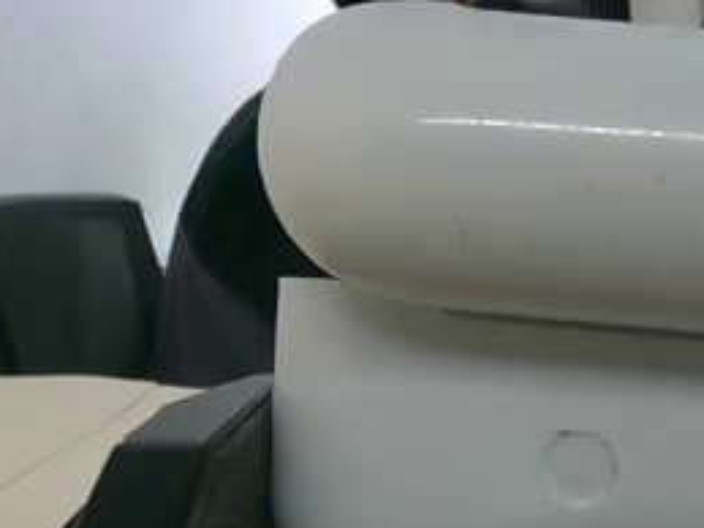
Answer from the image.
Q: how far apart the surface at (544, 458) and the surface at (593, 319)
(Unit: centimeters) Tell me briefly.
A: That's roughly 1.2 centimeters.
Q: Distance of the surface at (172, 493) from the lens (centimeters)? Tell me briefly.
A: It's roughly 7.6 centimeters from the lens.
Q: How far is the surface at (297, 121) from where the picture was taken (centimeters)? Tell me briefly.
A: That's 8.0 centimeters.
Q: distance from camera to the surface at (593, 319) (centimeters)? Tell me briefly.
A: Close to 8.1 centimeters.
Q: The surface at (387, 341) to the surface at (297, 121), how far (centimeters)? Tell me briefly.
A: My estimate is 1.9 centimeters.
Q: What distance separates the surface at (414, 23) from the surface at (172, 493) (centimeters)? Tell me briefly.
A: I get 3.9 centimeters.
